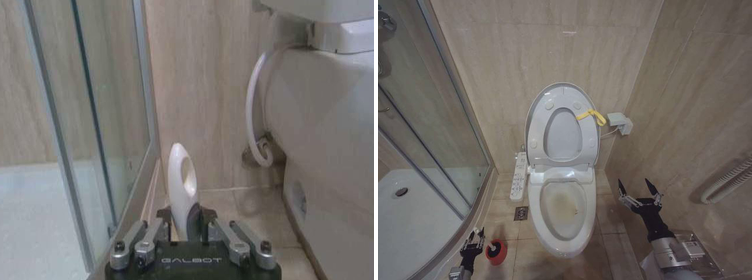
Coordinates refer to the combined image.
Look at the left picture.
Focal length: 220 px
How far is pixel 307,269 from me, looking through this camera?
24.5 in

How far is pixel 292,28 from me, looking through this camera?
20.0 in

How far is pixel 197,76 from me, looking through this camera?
28.2 in

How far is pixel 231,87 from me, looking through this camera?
29.5 in

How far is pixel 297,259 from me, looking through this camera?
25.6 in

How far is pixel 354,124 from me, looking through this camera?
14.1 in

